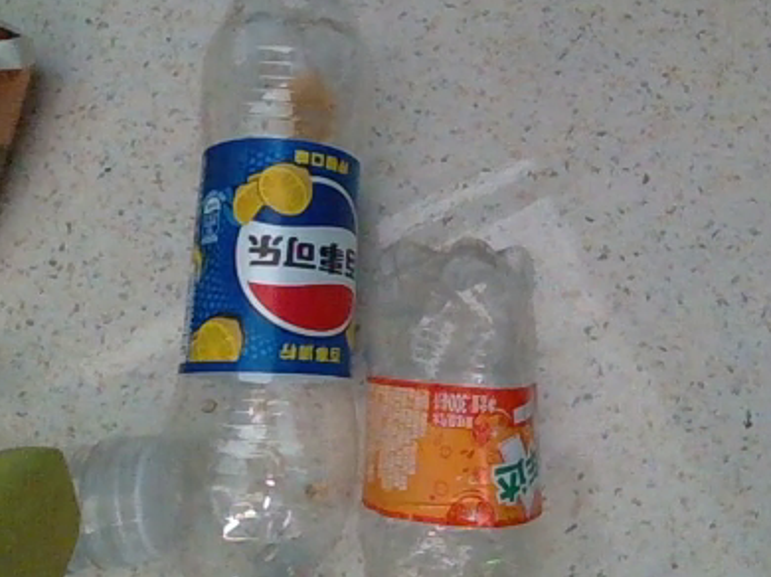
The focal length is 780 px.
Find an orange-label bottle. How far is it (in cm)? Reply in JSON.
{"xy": [453, 457], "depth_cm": 23.0}
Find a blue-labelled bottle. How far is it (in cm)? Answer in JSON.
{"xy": [265, 402], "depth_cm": 23.7}
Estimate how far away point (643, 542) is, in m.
0.269
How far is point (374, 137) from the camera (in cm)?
32.0
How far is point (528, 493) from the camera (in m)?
0.236
